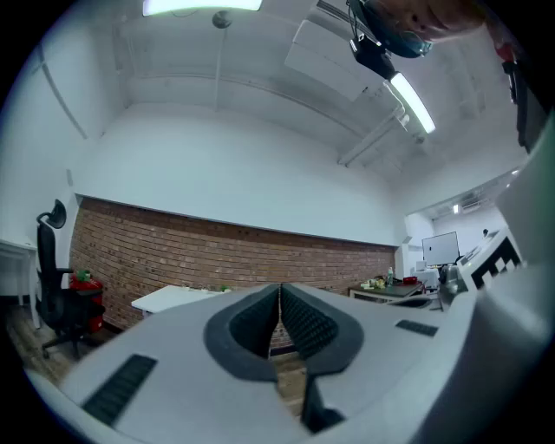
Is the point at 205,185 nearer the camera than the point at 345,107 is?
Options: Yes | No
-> Yes
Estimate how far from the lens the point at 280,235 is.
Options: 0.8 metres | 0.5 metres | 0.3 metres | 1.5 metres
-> 1.5 metres
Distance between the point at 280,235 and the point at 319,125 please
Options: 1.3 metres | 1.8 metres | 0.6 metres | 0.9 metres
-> 1.8 metres
